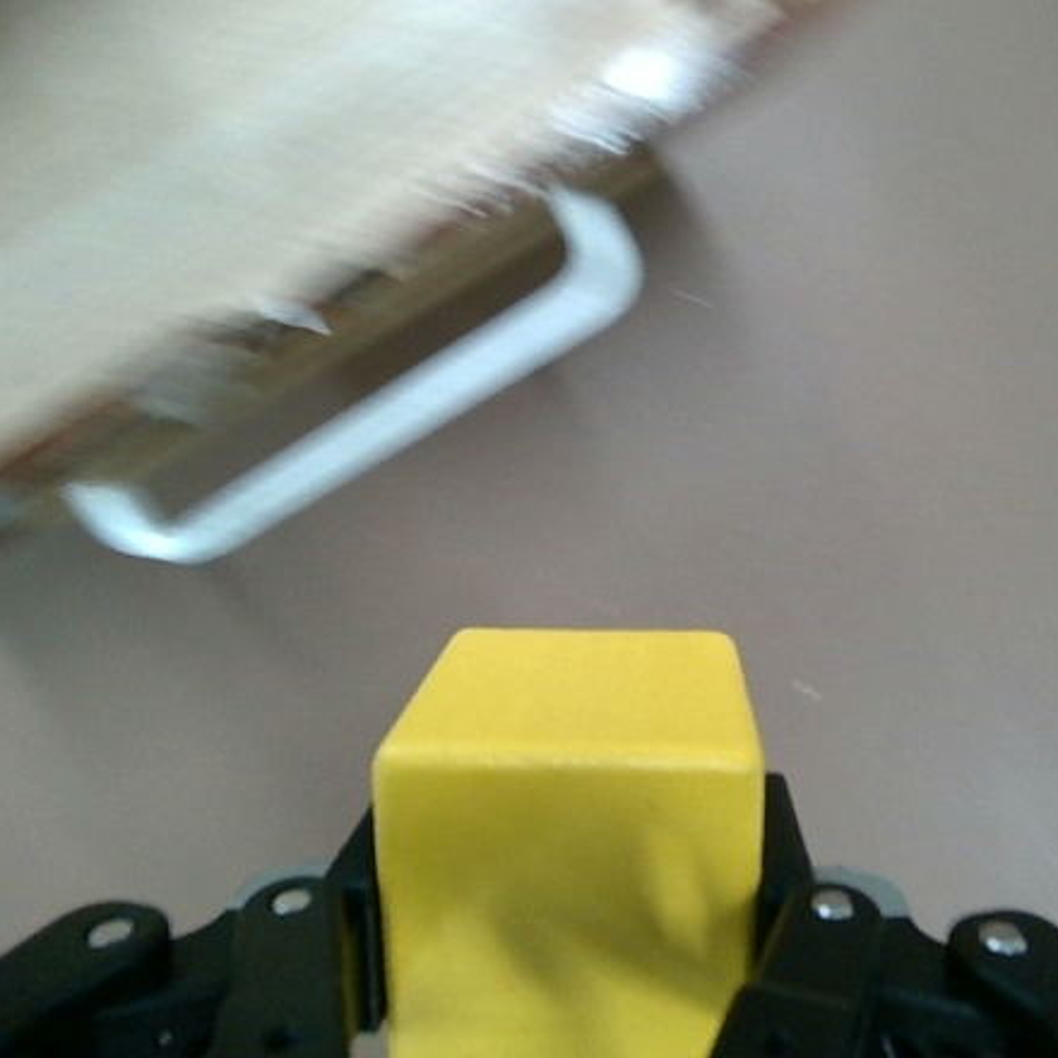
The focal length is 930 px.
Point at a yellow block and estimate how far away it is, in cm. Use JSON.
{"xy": [566, 780], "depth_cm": 11.7}
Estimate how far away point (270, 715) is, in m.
0.41
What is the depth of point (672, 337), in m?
0.42
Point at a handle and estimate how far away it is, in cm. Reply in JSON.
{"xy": [592, 289], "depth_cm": 27.3}
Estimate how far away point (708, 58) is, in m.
0.23
